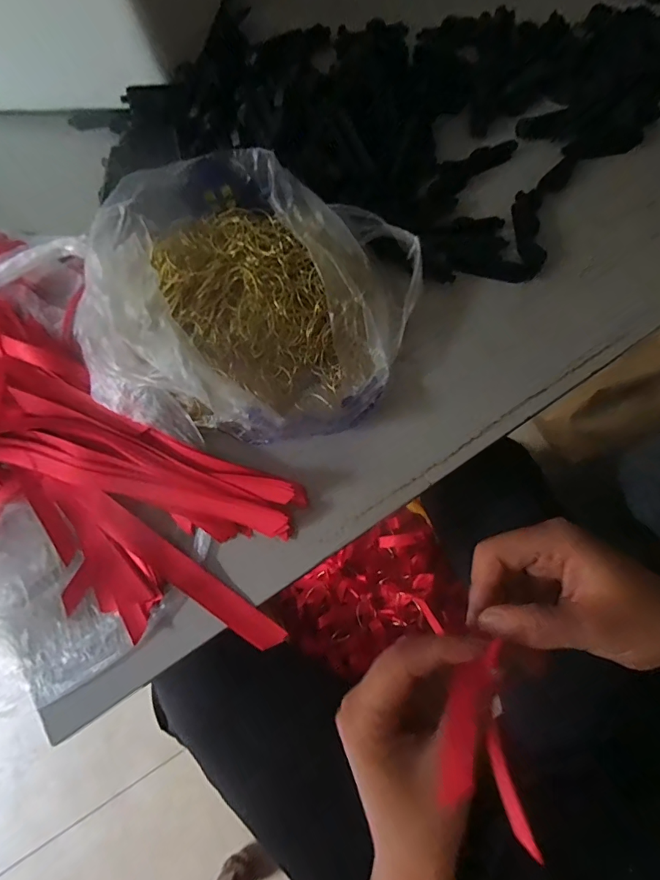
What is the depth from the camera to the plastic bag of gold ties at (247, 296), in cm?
33.6
